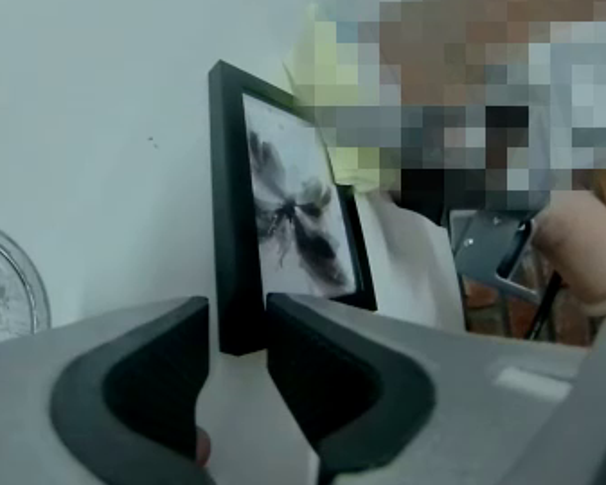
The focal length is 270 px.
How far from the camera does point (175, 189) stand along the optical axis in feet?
0.347

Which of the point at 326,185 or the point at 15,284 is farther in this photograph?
the point at 326,185

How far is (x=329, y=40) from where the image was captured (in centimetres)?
16.8

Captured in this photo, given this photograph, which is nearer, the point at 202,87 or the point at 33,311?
the point at 33,311

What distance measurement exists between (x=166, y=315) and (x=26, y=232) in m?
0.056

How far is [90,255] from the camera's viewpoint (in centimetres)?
7.7

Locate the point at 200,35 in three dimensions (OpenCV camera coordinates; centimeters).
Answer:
(-6.2, -13.3, 13.2)

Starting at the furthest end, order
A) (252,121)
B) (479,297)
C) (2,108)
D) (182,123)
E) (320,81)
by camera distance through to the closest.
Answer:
(479,297) → (320,81) → (252,121) → (182,123) → (2,108)

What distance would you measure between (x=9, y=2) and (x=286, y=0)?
12.27 inches

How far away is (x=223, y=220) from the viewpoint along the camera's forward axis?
114mm

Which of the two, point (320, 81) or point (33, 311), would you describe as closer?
point (33, 311)

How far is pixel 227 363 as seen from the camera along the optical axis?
0.364 feet

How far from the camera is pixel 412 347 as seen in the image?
0.253 ft

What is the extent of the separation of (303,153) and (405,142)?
6.3 centimetres

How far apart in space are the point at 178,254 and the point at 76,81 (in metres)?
0.088

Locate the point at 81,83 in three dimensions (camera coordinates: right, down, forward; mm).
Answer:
(-92, -63, 75)

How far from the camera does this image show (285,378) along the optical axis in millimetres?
113

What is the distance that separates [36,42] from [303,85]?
0.576 feet

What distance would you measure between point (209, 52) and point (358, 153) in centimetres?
12.2

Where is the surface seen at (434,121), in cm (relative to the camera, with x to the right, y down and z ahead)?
(7.7, -6.4, 14.1)

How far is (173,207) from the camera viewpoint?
4.10 inches

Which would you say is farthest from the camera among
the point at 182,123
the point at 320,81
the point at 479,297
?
the point at 479,297

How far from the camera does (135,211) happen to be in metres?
0.091
